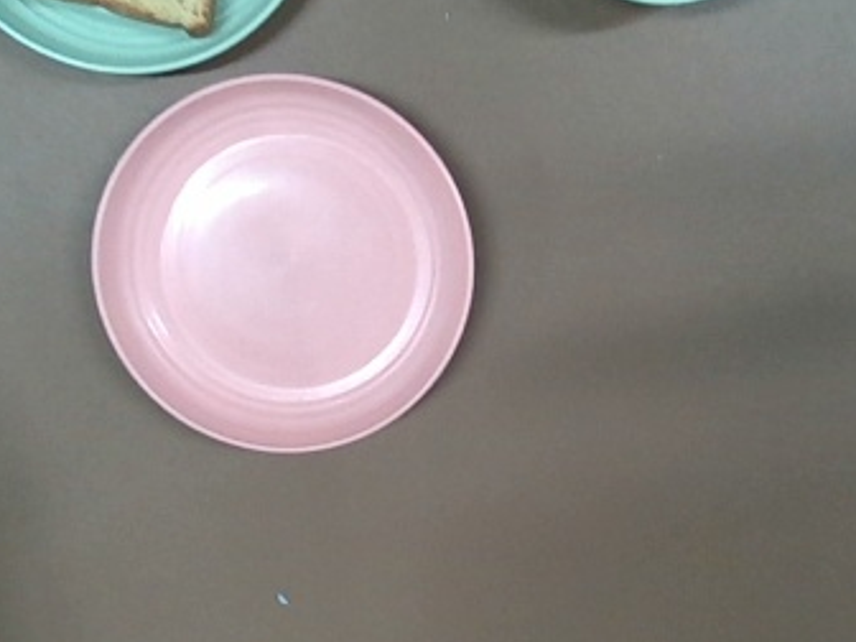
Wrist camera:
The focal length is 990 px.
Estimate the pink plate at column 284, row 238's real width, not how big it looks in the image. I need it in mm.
approximately 200 mm
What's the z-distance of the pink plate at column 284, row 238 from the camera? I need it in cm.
approximately 53.6 cm
